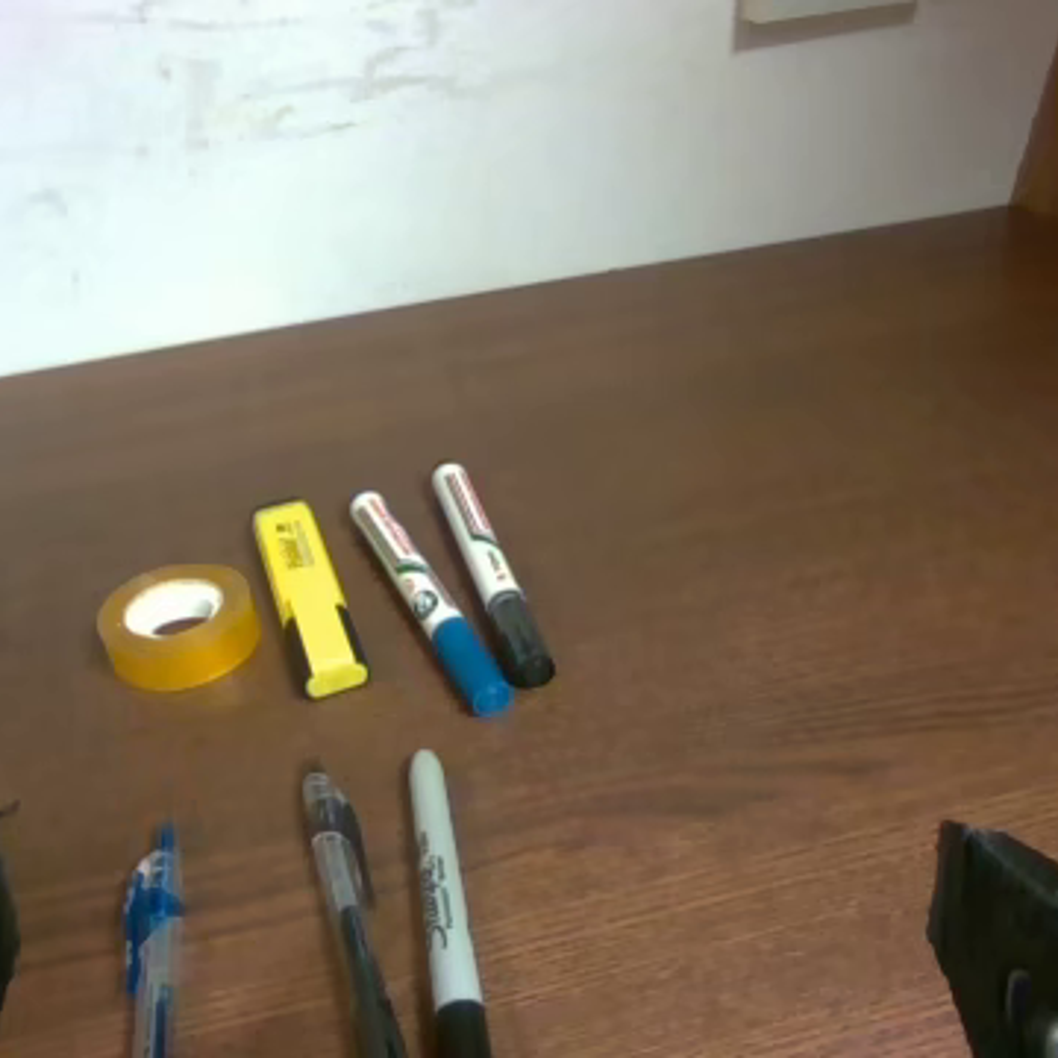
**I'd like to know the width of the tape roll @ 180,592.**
5.4 cm.

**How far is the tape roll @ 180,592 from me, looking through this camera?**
37.1 cm.

